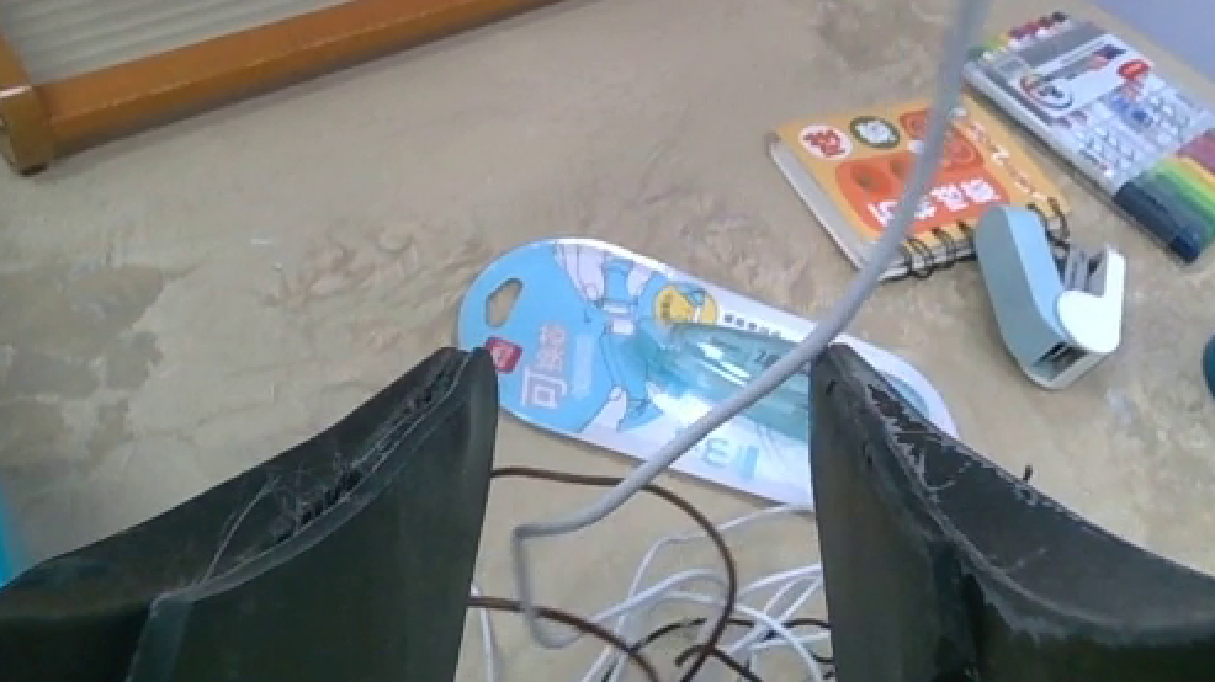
Laying a cloth over one half of the frame, left or right, which half leaves the stapler covered?
right
Is there more horizontal room between the stapler and the right edge of the photo than between it and the left edge?
no
